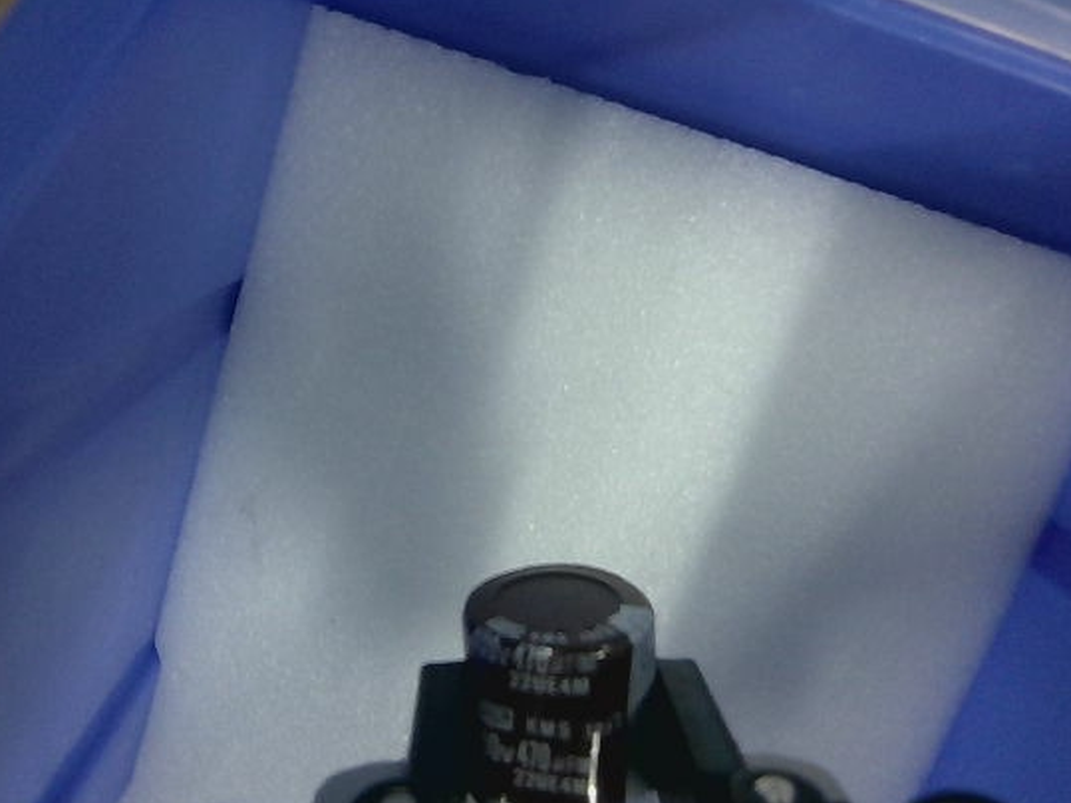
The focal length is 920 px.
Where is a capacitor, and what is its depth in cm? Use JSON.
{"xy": [561, 660], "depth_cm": 12.9}
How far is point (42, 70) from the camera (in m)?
0.106
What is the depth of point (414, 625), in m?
0.221
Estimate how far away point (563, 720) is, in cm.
12.9
